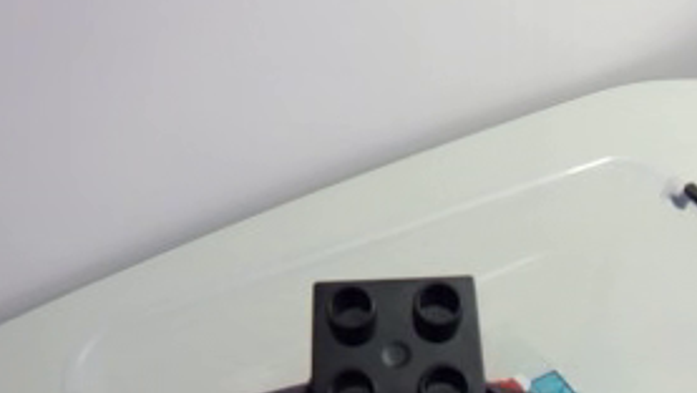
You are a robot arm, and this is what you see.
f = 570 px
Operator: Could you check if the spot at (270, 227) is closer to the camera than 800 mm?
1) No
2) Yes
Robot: 2)
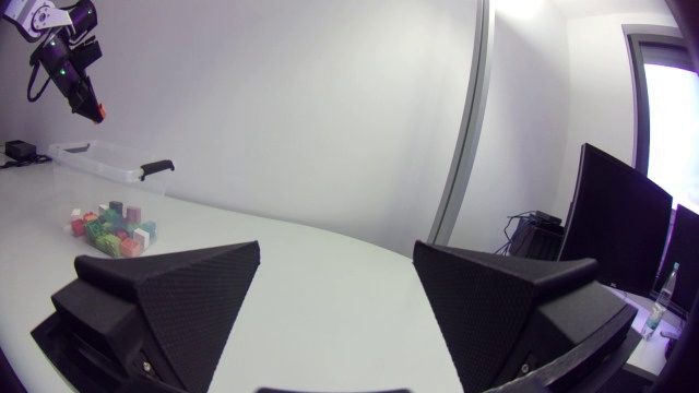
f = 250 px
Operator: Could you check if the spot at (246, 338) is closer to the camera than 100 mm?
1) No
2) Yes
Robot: 1)
